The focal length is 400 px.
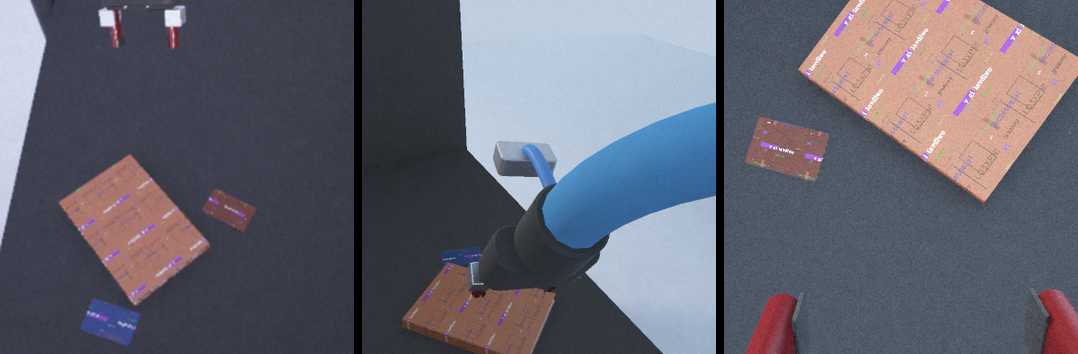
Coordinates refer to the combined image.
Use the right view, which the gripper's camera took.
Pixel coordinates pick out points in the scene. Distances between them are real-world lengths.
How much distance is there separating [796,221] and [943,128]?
18.2cm

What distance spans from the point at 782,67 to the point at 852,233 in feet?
0.669

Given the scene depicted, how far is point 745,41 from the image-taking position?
0.459 m

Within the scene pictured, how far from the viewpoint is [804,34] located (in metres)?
0.449

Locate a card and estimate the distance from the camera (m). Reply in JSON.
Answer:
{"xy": [787, 149], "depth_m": 0.431}

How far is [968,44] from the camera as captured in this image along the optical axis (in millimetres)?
397

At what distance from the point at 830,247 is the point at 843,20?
0.785 feet

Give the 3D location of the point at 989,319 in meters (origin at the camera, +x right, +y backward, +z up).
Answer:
(0.084, -0.378, -0.134)

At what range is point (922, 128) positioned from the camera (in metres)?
0.392

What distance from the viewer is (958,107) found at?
1.279 feet

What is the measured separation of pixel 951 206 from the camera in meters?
0.398

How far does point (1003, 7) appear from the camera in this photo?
0.419 meters

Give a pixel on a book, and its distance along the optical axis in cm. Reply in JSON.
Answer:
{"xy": [944, 81], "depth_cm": 39.5}

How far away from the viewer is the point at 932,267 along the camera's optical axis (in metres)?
0.393

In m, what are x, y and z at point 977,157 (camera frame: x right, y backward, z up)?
(0.072, -0.380, 0.019)
